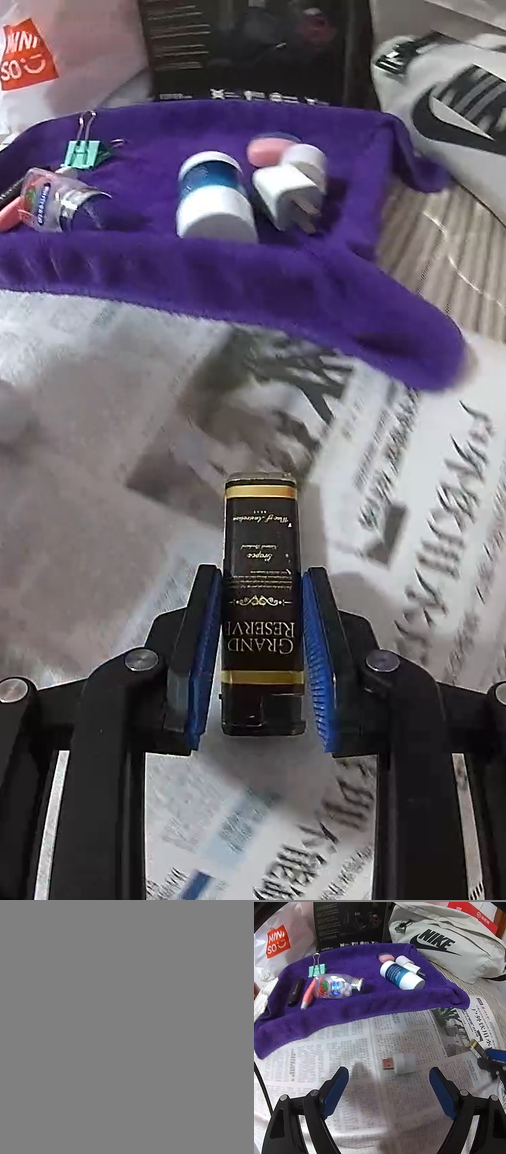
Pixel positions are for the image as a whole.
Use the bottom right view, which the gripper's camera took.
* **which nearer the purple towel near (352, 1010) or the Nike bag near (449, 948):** purple towel
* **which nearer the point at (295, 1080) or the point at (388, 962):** point at (295, 1080)
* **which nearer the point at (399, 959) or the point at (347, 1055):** point at (347, 1055)
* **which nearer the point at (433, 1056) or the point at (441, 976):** point at (433, 1056)
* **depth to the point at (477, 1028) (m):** 0.167
